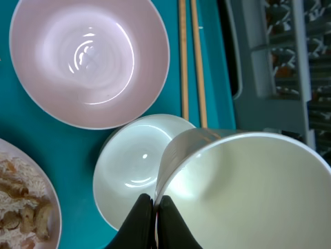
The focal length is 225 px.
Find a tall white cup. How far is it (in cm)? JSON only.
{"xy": [258, 187], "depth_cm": 12.8}
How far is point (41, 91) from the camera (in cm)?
16.8
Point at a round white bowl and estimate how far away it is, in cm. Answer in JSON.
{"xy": [127, 173], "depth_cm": 24.4}
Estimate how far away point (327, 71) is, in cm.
33.9
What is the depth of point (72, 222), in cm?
23.2
